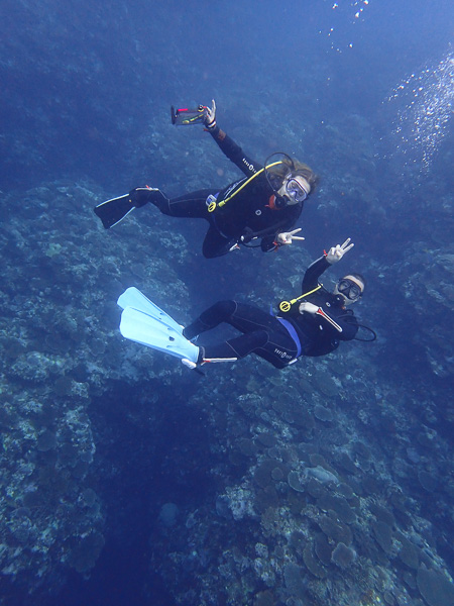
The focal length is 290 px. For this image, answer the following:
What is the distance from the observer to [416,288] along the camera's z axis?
1082cm

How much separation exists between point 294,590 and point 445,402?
7230 millimetres

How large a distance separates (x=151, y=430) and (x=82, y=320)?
382 centimetres

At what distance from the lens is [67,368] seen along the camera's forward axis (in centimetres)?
773

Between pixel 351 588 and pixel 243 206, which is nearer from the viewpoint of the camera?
pixel 243 206

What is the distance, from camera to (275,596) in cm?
505

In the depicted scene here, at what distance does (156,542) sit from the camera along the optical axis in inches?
263

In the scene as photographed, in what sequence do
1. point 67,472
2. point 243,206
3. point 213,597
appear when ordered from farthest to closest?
point 67,472, point 213,597, point 243,206

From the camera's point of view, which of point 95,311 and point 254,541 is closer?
point 254,541

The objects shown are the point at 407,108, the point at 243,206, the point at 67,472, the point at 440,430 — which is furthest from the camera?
the point at 407,108

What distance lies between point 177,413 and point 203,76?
24422mm

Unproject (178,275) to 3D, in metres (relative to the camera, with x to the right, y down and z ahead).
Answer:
(-1.97, -1.12, 11.66)

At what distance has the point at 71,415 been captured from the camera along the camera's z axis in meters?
7.15

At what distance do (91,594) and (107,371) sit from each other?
190 inches

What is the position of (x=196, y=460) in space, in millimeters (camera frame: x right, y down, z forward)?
(-813, 4147, 7652)

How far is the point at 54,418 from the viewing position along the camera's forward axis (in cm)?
689

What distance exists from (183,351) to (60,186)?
12001mm

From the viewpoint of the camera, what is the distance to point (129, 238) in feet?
37.4

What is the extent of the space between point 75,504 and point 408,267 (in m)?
13.2

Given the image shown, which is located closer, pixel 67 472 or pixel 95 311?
pixel 67 472

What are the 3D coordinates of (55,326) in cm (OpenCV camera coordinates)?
(-487, 68, 825)

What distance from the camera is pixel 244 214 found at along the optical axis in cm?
443

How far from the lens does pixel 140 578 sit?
21.0ft
